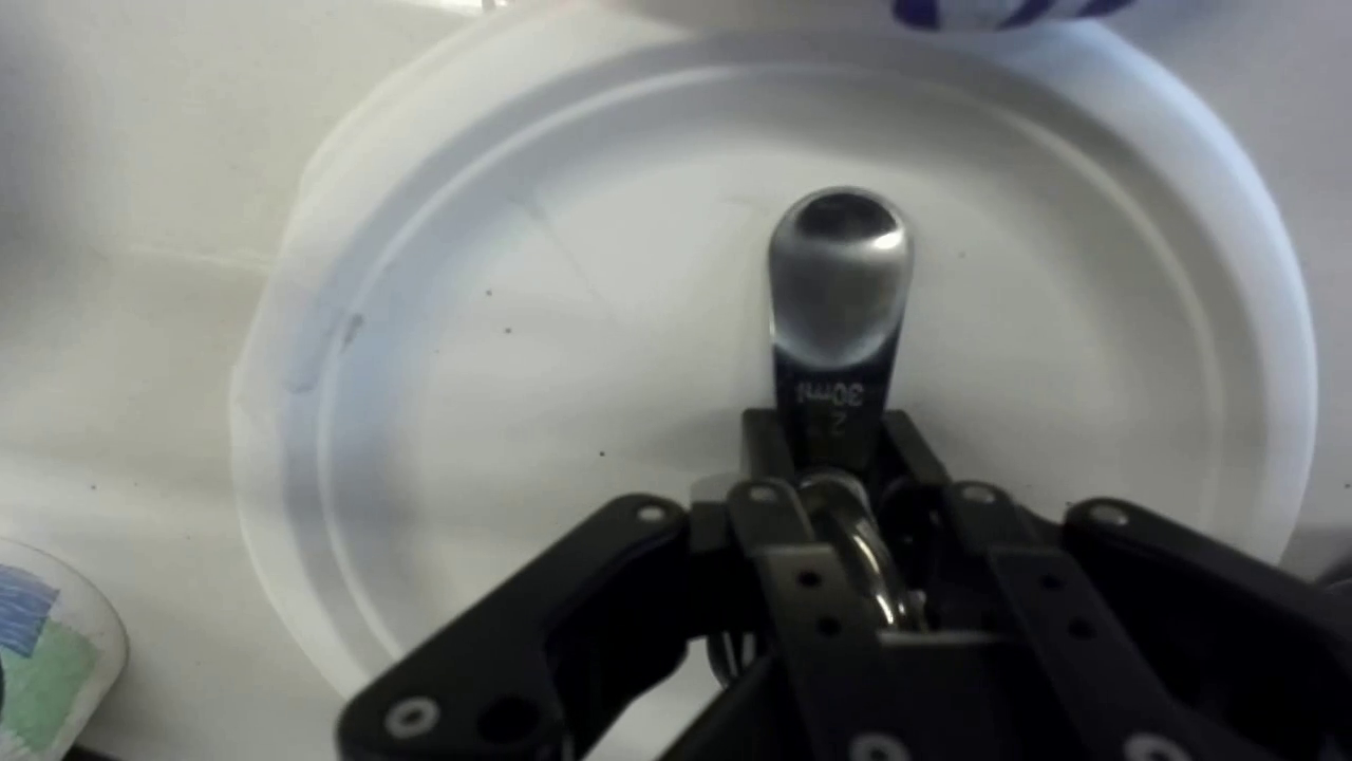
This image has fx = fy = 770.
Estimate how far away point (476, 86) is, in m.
0.127
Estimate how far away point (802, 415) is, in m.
0.162
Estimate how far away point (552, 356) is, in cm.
16.7
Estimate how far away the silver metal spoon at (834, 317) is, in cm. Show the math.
Physical size: about 5.7 cm
Edges: (817, 465), (849, 188)
Size in pixels = sqrt((849 - 817)^2 + (465 - 188)^2) = 279 px
Depth = focal length * physical size / size in pixels = 770 * 5.7 / 279 = 15.7 cm
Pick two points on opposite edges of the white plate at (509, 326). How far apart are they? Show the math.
Physical size: about 19.3 cm
Edges: (235, 378), (1283, 228)
Size in pixels = sqrt((1283 - 235)^2 + (378 - 228)^2) = 1059 px
